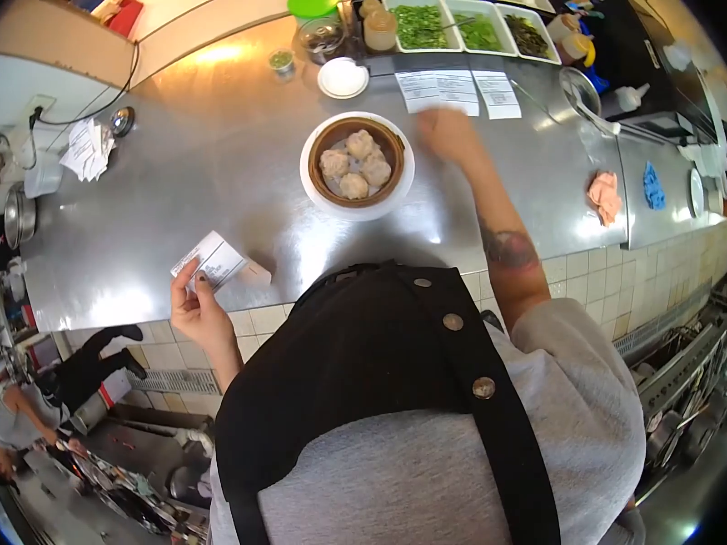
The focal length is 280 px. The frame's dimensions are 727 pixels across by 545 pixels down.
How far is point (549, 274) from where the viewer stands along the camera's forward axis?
131.5 cm

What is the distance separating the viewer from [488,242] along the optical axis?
1.132 feet

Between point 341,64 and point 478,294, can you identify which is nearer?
point 341,64

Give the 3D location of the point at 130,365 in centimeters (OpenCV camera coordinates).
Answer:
(-172.3, 70.3, 146.8)

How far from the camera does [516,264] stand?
12.58 inches

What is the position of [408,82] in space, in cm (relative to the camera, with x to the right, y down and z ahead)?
(8.8, -34.8, 42.6)

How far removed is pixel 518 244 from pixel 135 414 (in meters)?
2.750

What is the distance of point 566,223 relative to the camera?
47.3 cm

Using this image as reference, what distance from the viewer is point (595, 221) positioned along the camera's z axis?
47.2cm

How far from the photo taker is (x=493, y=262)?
0.347 metres

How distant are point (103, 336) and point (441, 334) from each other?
6.860 ft

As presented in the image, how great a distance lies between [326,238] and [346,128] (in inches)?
7.73

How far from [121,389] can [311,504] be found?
7.770 feet

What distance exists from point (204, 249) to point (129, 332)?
72.49 inches

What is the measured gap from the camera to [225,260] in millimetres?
325

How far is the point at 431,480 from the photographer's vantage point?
0.121 metres

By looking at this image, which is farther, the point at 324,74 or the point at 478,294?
the point at 478,294

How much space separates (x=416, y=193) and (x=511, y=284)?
0.299 meters

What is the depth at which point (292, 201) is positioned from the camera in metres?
0.469

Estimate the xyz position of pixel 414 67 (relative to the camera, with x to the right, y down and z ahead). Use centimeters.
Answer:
(10.1, -38.3, 41.8)
